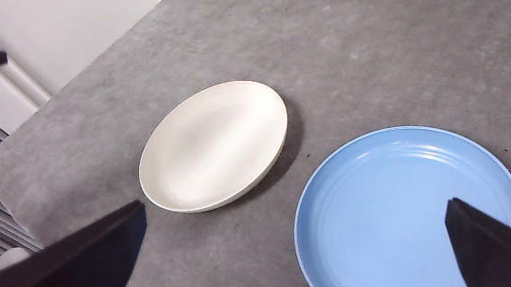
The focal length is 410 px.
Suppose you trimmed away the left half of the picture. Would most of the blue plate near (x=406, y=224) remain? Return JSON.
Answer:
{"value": "yes"}
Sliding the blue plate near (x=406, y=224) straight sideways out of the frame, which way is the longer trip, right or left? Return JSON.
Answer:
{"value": "left"}
